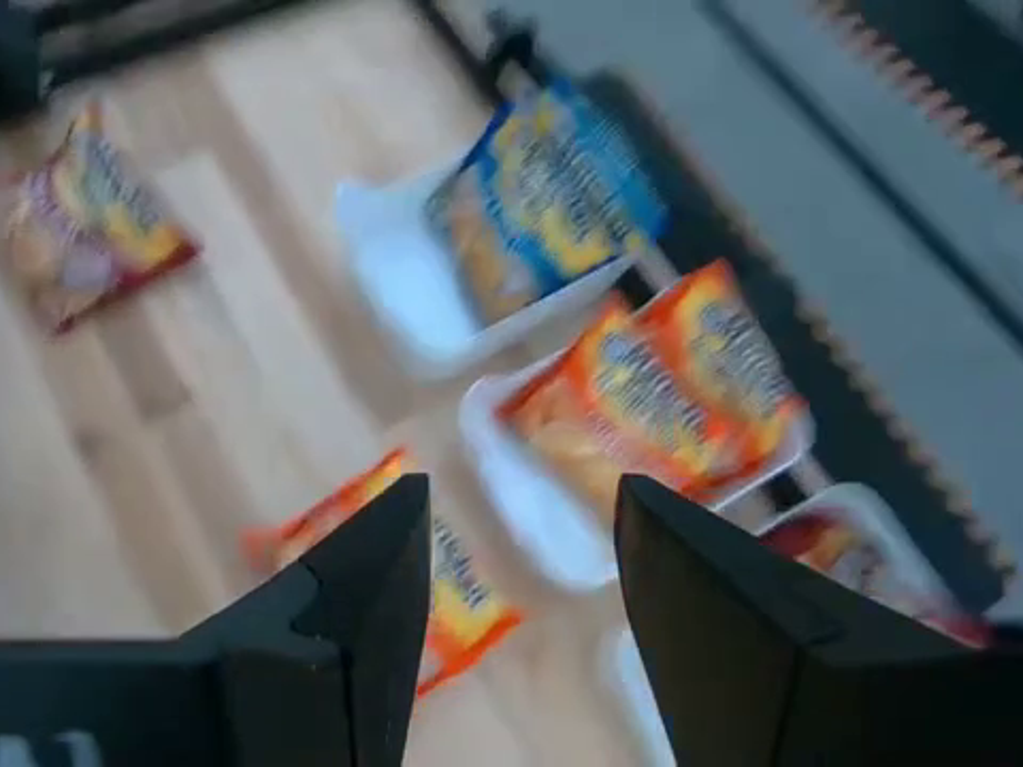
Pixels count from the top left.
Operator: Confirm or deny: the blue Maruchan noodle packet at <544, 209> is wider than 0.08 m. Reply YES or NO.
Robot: YES
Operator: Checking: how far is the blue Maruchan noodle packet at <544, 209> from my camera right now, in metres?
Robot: 0.465 m
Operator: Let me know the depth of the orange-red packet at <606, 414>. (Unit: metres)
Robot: 0.439 m
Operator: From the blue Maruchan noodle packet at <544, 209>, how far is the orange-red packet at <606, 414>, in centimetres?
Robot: 14.4 cm
